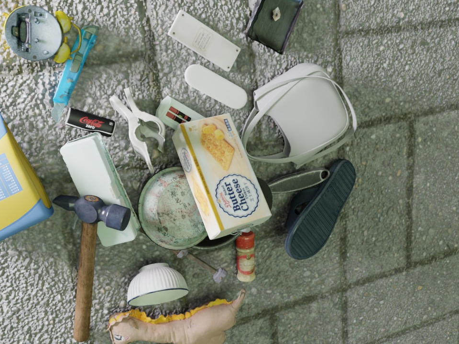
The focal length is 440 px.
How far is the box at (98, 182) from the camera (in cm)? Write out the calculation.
Opposite edges: (77, 138), (125, 242)
Physical size across the line of sight ≈ 20.0 cm
Size in the image = √((125 − 77)² + (242 − 138)²) = 115 px
Depth = focal length × physical size / size in the image = 440 × 20.0 / 115 = 76.5 cm
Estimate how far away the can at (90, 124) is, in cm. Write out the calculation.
Opposite edges: (67, 116), (114, 129)
Physical size across the line of sight ≈ 8.6 cm
Size in the image = √((114 − 67)² + (129 − 116)²) = 49 px
Depth = focal length × physical size / size in the image = 440 × 8.6 / 49 = 77.2 cm
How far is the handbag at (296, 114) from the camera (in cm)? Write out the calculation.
Opposite edges: (244, 147), (343, 89)
Physical size across the line of sight ≈ 23.1 cm
Size in the image = √((343 − 244)² + (147 − 89)²) = 115 px
Depth = focal length × physical size / size in the image = 440 × 23.1 / 115 = 88.4 cm
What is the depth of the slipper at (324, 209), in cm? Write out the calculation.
Opposite edges: (340, 159), (292, 258)
Physical size across the line of sight ≈ 24.1 cm
Size in the image = √((340 − 292)² + (258 − 159)²) = 110 px
Depth = focal length × physical size / size in the image = 440 × 24.1 / 110 = 96.4 cm
